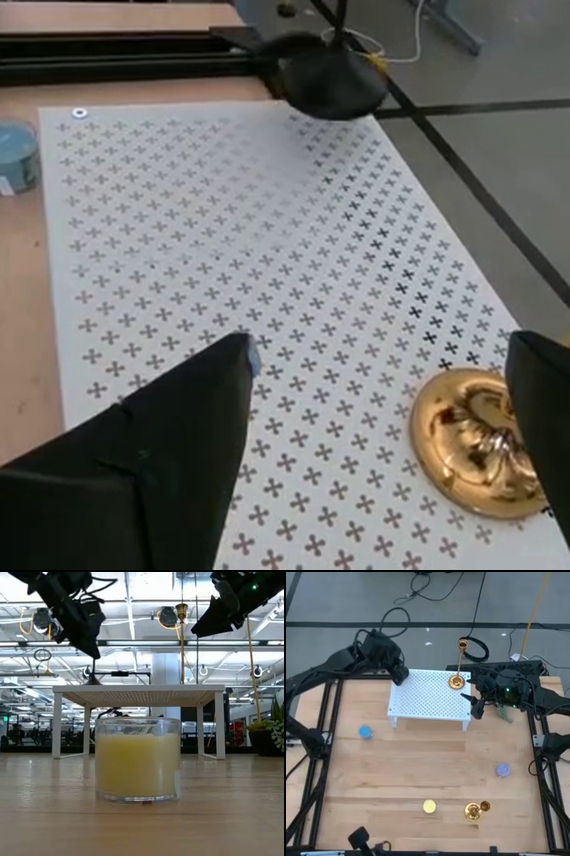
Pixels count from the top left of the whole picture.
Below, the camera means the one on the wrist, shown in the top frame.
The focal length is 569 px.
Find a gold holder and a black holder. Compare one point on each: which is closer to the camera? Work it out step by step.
Gold holder: pixel (479, 435), depth ≈ 22.9 cm
Black holder: pixel (325, 73), depth ≈ 36.4 cm
Depths: 22.9 < 36.4
Closer to the camera: gold holder
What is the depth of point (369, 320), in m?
0.277
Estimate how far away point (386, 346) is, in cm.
26.7
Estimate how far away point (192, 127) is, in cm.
35.2
